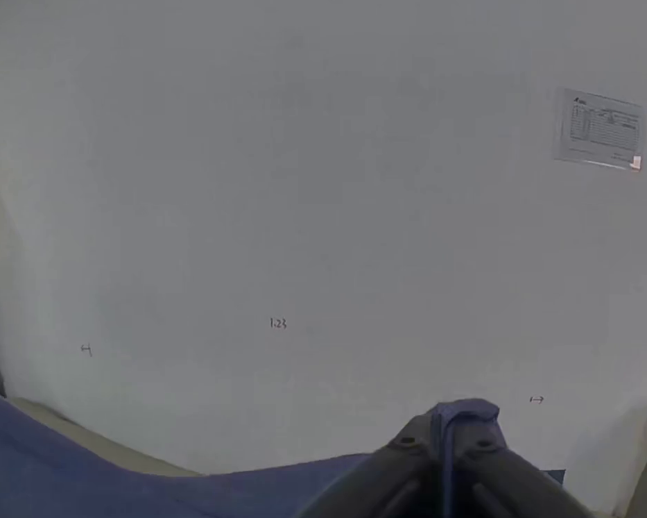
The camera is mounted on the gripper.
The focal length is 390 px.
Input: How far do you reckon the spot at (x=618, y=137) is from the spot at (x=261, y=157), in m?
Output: Approximately 0.793 metres.
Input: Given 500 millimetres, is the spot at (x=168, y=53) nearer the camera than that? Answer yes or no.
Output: no
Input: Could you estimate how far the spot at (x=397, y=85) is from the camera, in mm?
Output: Maybe 767 millimetres.
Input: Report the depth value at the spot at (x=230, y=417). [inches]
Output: Estimated at 37.9 inches.
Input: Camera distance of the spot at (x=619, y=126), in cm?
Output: The depth is 64.3 centimetres.
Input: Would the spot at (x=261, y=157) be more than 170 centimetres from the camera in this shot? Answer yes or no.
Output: no
